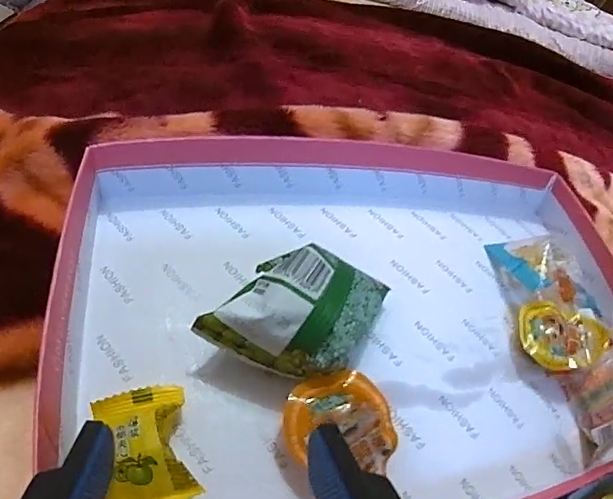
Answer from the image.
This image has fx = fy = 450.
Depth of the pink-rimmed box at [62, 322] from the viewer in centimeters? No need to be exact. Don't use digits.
Thirteen centimetres
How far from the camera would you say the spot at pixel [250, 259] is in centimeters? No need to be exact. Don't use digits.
Twenty centimetres
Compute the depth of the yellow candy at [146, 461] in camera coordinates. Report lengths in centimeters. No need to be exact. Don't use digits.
Eleven centimetres
